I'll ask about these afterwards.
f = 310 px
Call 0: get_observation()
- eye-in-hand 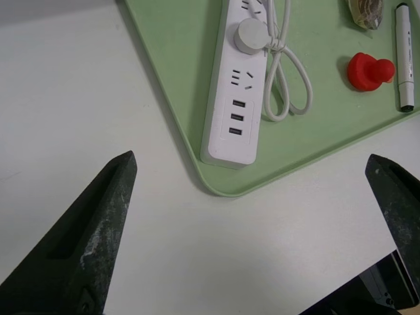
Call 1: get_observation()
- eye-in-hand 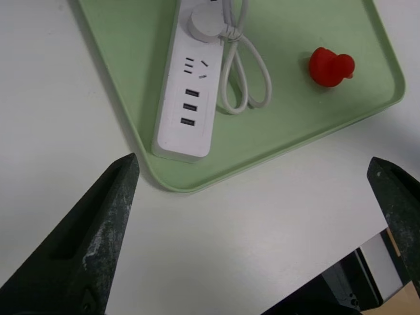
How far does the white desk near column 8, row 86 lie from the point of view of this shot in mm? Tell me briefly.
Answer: Its depth is about 254 millimetres.
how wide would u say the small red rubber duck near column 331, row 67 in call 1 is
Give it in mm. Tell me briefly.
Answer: That'd be about 53 millimetres.
